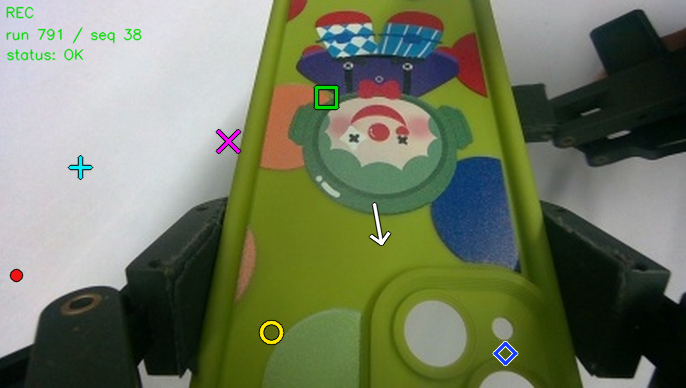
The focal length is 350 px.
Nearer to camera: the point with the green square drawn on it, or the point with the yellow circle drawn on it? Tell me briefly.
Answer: The closer one is the point with the yellow circle drawn on it.
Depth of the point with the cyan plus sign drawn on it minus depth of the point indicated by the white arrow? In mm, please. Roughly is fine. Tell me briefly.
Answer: The point with the cyan plus sign drawn on it is farther by 116 millimetres.
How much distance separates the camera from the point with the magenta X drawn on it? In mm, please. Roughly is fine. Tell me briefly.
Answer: About 197 millimetres from the camera.
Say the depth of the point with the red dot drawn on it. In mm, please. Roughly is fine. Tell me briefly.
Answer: I'd say 163 millimetres.
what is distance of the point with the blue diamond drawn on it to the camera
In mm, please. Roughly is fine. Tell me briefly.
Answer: That's 62 millimetres.
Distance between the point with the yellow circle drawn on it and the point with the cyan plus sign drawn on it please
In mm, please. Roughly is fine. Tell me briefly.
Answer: Just about 181 millimetres.
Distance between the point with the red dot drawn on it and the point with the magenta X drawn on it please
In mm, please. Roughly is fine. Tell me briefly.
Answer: It's about 117 millimetres.
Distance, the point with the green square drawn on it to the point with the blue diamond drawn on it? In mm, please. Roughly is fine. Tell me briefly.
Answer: I get 68 millimetres.
